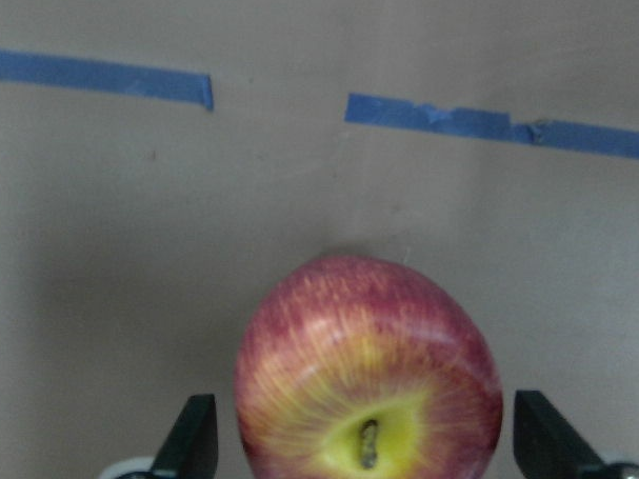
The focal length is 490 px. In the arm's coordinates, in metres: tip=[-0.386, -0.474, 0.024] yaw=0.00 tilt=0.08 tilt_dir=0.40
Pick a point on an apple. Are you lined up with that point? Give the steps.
Apple: at (366, 378)
Going straight down, the gripper lands at: (361, 403)
Gap right in the image ~ -0.004 m
Gap up in the image ~ 0.023 m
Image right, in the arm's axes = (cos(yaw), sin(yaw)) = (cos(0.00), sin(0.00)) = (1.000, 0.000)
Image up, in the arm's axes = (-sin(yaw), cos(yaw)) = (0.000, 1.000)
Move = gap right * image right + gap up * image up = -0.004 * (1.000, 0.000) + 0.023 * (0.000, 1.000) = (-0.004, 0.023) m
Goal = tip + move = (-0.386, -0.474) + (-0.004, 0.023) = (-0.390, -0.451) m
Length of the move = sqrt((-0.004)**2 + 0.023**2) = 0.023 m
Lined up (within 0.02 m)? 0.023 >= 0.02, so no
